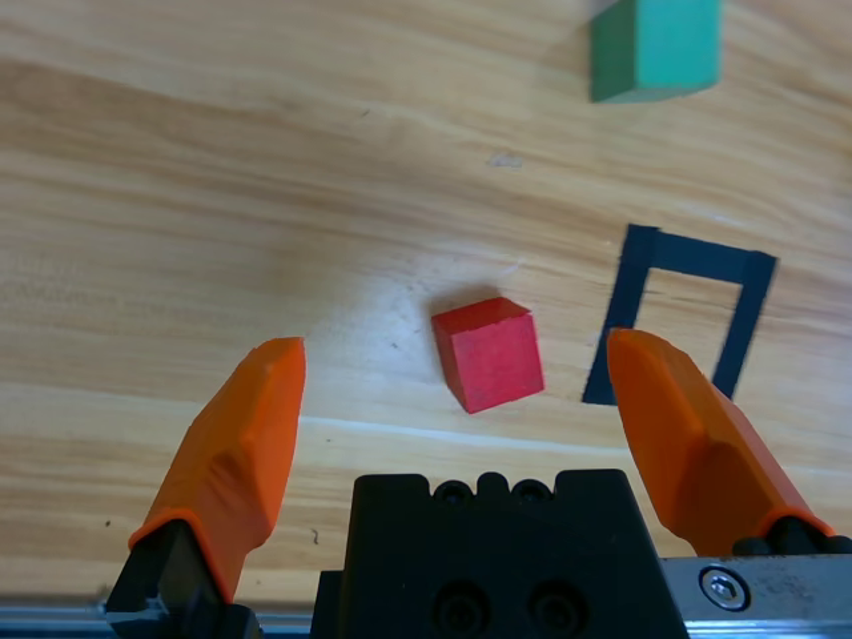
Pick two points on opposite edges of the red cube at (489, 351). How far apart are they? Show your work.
Actual span ≈ 5.1 cm
Endpoints: (478, 303), (502, 402)
Span in pixels = √((502 - 478)² + (402 - 303)²) = 102 px
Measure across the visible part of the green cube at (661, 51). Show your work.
Actual span ≈ 5.6 cm
Endpoints: (591, 51), (720, 51)
Span in pixels = 720 - 591 = 129 px
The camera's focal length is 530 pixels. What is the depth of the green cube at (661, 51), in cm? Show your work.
Depth = focal length × actual span / span in pixels = 530 × 5.6 / 129 = 23.0 cm
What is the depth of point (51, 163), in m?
0.222
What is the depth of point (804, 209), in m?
0.301
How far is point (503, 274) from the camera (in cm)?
27.4
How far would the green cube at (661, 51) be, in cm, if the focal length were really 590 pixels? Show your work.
Depth = focal length × actual span / span in pixels = 590 × 5.6 / 129 = 25.6 cm
